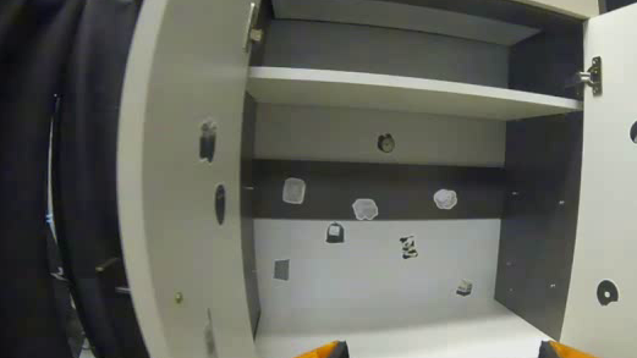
For the spot at pixel (235, 117) versus the spot at pixel (537, 204), closer to the camera is the spot at pixel (235, 117).
In this image, the depth of the spot at pixel (571, 9) is roughly 16.8 inches.
The spot at pixel (528, 64) sits 24.0 inches from the camera.
As for the spot at pixel (148, 247) and the spot at pixel (215, 325), the farther away is the spot at pixel (215, 325).
The distance from the camera to the spot at pixel (427, 198) is 28.0 inches.
